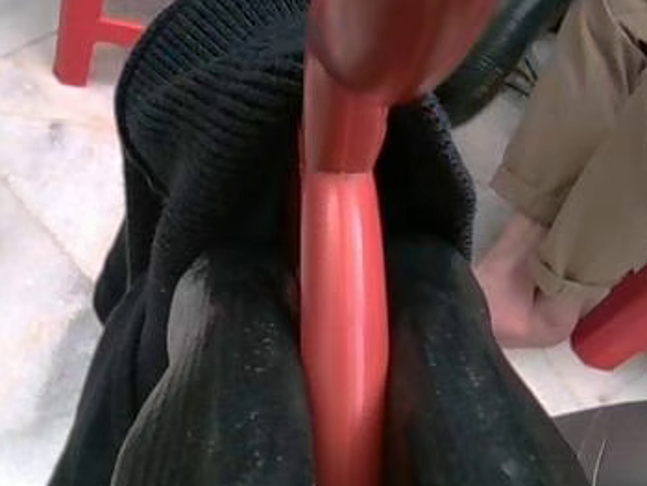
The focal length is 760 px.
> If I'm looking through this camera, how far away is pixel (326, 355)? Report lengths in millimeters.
65
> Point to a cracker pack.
not in this picture
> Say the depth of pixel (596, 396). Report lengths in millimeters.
1106
